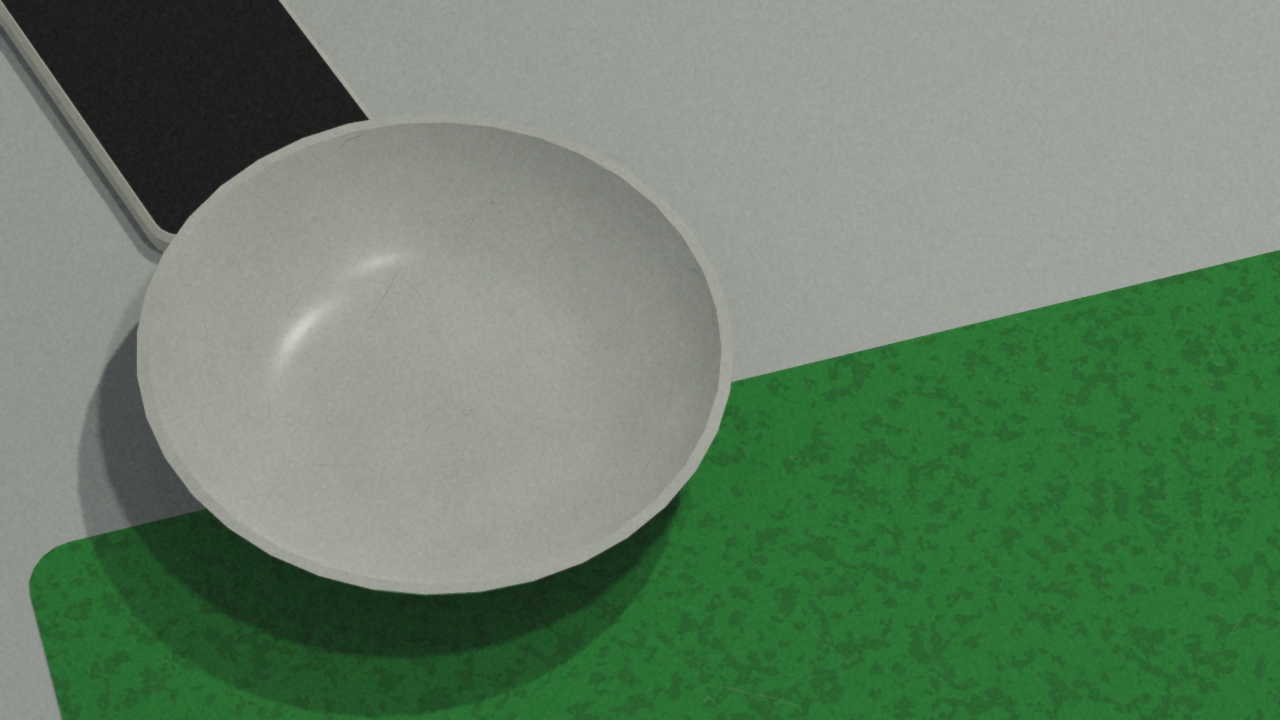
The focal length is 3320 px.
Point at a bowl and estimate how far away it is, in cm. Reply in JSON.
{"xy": [434, 354], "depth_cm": 85.8}
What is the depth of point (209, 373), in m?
0.838
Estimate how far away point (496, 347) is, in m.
0.860
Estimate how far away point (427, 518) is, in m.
0.828
